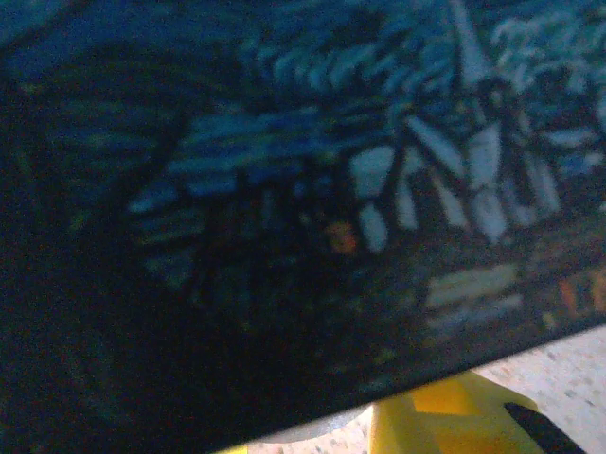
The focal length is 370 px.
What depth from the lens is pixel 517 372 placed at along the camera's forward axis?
0.487 feet

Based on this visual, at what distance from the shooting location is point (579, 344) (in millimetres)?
153

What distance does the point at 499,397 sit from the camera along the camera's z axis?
0.066 metres

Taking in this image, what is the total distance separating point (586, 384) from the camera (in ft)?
0.512

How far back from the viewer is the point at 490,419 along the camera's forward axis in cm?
5.8

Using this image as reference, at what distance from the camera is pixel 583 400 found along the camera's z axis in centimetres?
15.7

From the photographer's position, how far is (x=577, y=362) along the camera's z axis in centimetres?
15.4
